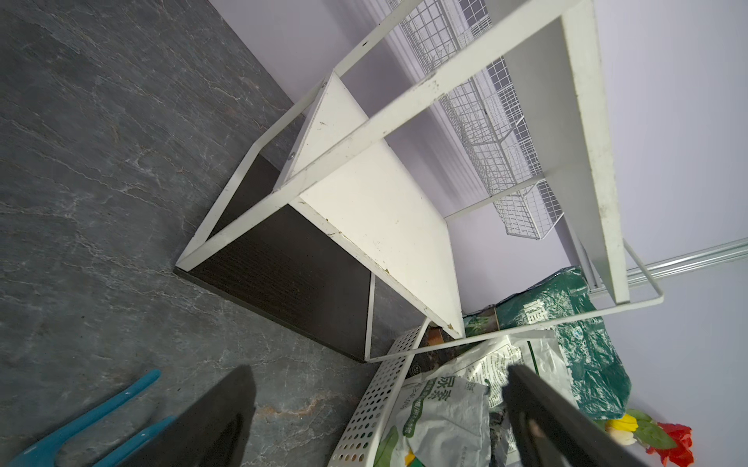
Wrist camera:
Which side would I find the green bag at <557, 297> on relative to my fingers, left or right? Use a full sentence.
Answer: For alignment with the green bag at <557, 297>, the direction of travel is right.
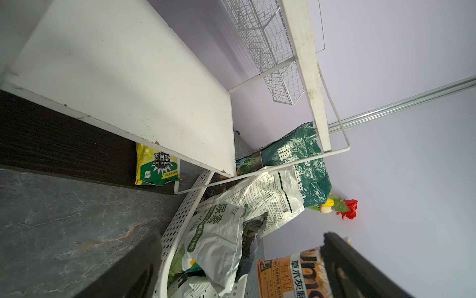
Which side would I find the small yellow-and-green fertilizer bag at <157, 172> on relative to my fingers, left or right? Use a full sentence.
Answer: For alignment with the small yellow-and-green fertilizer bag at <157, 172>, the direction of travel is left.
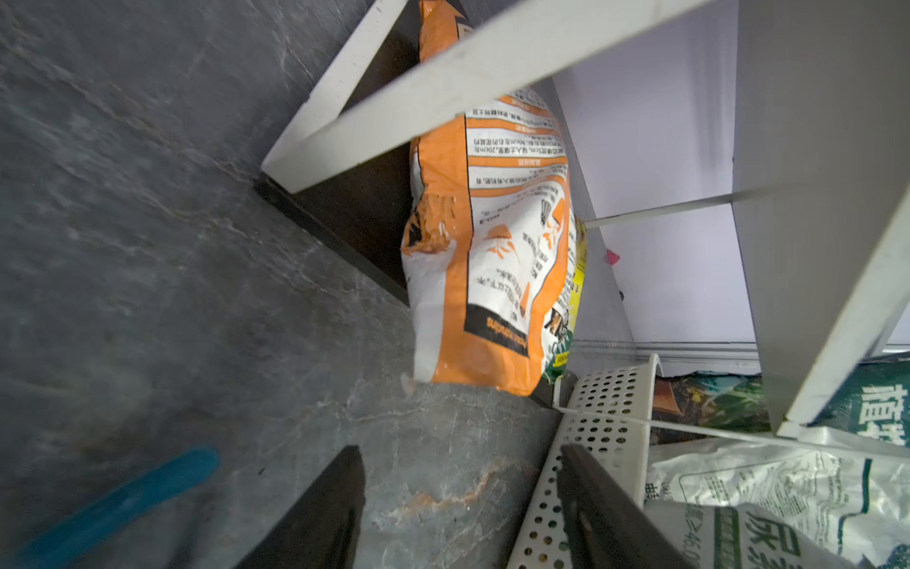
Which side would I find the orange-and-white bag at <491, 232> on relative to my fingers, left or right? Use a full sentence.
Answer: For alignment with the orange-and-white bag at <491, 232>, the direction of travel is right.
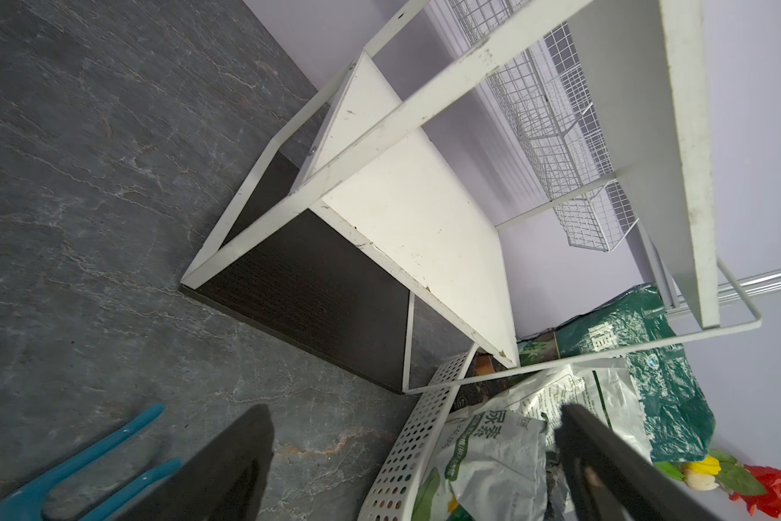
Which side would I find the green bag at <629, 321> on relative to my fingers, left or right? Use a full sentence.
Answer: For alignment with the green bag at <629, 321>, the direction of travel is right.
